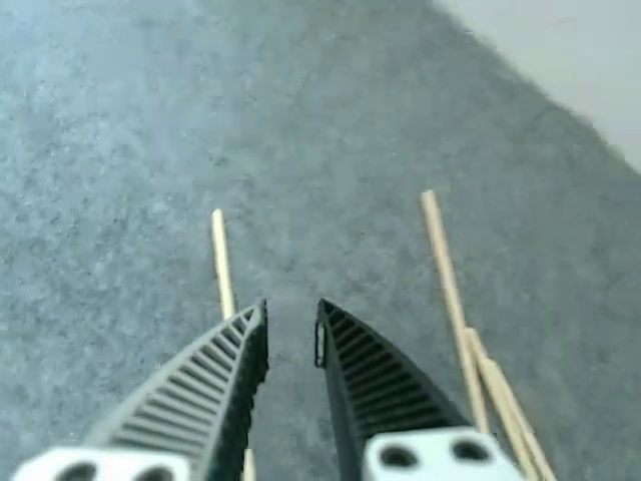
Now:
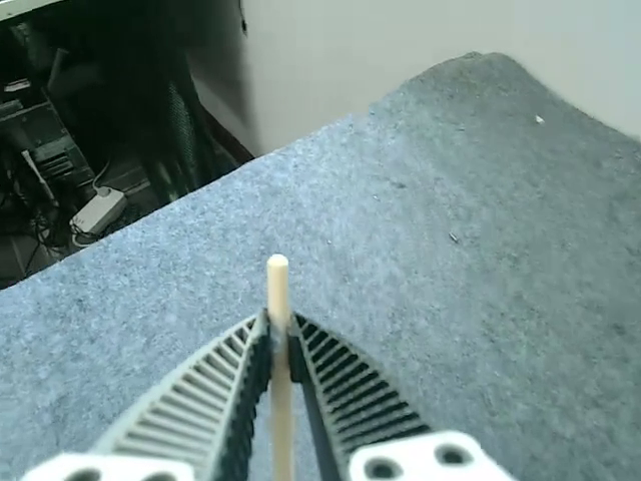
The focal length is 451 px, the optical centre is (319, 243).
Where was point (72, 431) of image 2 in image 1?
out of view
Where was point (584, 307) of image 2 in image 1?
[352, 209]
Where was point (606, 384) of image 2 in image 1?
[367, 291]
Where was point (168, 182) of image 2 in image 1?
out of view
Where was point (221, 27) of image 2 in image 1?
out of view
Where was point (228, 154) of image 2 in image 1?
out of view
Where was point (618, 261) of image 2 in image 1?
[390, 157]
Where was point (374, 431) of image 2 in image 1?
on the gripper
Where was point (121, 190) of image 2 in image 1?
out of view
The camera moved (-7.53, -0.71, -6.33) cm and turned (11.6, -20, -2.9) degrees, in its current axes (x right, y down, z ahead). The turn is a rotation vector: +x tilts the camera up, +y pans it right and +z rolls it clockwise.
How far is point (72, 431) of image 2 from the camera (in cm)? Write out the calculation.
Same point in image 1: out of view, so can't triangulate
Depth by eye ≈ 30.5 cm
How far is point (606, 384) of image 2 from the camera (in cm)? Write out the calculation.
Same point in image 1: (367, 291)
Lens distortion: small
Corrected for the turn = (367, 291) rotated by (-11.6, 20, 2.9) degrees = (541, 406)
Shift in x = 541 − 606 = -65 px
Pixels from centre = 541 − 319 = 222 px
Depth = (focal length × move right − pixels from centre × move ahead) / shift = (451 × (-7.53) − 222 × (-6.33)) / (-65) = (-3396.03 − (-1405.26)) / (-65) = -1990.77 / (-65) = 30.6 cm
